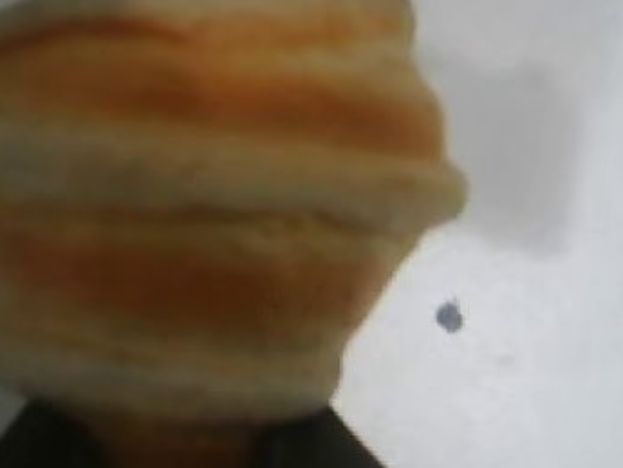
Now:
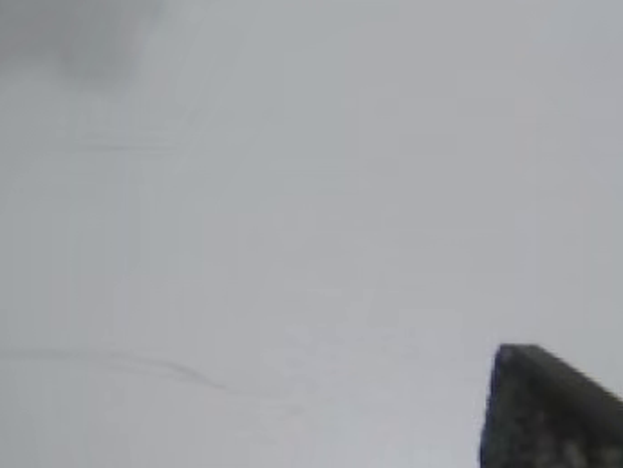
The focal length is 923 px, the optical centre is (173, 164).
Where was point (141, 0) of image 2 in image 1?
out of view
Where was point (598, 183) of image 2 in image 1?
out of view
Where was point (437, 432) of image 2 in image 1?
out of view
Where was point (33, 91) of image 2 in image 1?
out of view
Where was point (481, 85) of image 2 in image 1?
out of view
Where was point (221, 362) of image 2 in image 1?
out of view
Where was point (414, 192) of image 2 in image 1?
out of view
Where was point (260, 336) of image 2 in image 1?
out of view
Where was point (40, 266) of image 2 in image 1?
out of view
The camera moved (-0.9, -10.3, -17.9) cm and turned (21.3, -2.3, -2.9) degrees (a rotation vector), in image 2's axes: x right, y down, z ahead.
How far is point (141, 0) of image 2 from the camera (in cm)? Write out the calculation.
Match in image 1: out of view, so can't triangulate
Depth by eye ≈ 34.7 cm
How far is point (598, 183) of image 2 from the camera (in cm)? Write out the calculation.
Match in image 1: out of view, so can't triangulate
Depth by eye ≈ 33.4 cm
